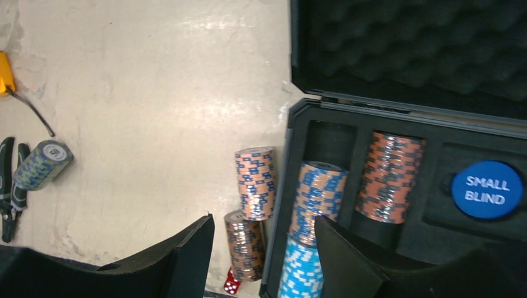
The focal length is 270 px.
range to the blue disc at (487, 185) from gripper tips (cm): 19.2
side shift to align with the case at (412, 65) (cm): right by 10.8
gripper approach offset of the case (cm): 10.0
